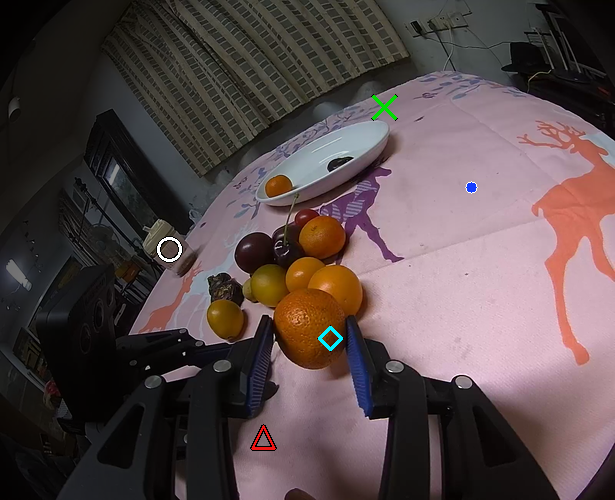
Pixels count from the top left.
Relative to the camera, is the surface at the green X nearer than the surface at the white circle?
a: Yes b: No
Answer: b
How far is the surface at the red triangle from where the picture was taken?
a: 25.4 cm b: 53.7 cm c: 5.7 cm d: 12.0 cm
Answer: d
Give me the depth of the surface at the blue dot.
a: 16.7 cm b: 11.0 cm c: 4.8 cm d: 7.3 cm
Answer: a
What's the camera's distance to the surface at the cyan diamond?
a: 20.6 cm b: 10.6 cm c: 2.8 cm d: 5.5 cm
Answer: b
